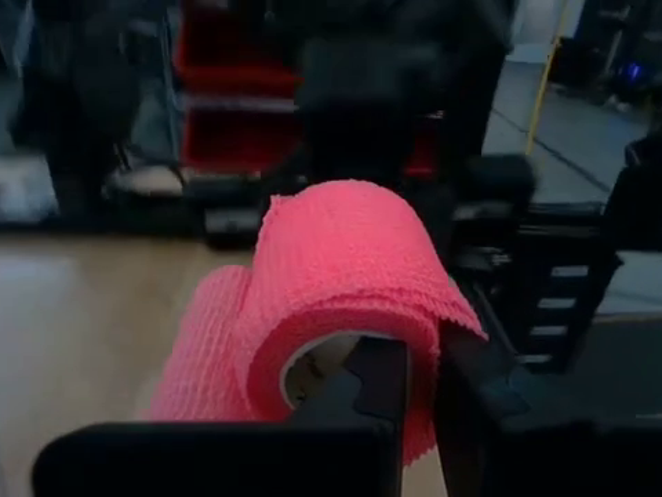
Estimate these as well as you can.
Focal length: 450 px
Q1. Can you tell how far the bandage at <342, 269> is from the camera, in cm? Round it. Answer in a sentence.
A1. The distance from the camera to the bandage at <342, 269> is 9 cm.

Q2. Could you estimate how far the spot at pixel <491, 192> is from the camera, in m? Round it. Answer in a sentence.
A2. The spot at pixel <491, 192> appears at a camera distance of 0.22 m.

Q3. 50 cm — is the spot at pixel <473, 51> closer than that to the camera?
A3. Yes

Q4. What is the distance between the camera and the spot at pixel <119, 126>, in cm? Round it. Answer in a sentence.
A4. Seen from the camera, the spot at pixel <119, 126> lies at a depth of 42 cm.

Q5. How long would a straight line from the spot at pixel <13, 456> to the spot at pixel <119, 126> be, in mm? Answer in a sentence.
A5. The distance from the spot at pixel <13, 456> to the spot at pixel <119, 126> is 276 mm.

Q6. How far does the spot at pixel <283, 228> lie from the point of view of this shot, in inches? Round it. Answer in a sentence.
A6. Looking through the camera, the spot at pixel <283, 228> is about 4 in away.

